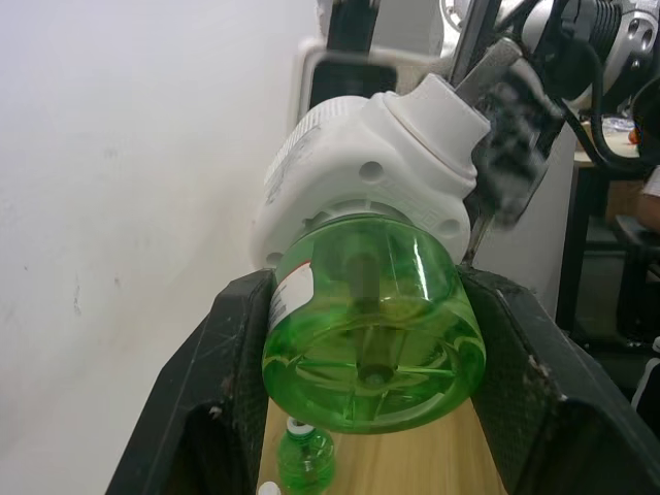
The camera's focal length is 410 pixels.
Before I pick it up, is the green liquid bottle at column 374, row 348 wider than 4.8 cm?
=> no
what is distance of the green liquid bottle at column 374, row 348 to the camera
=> It's roughly 7.1 cm from the lens.
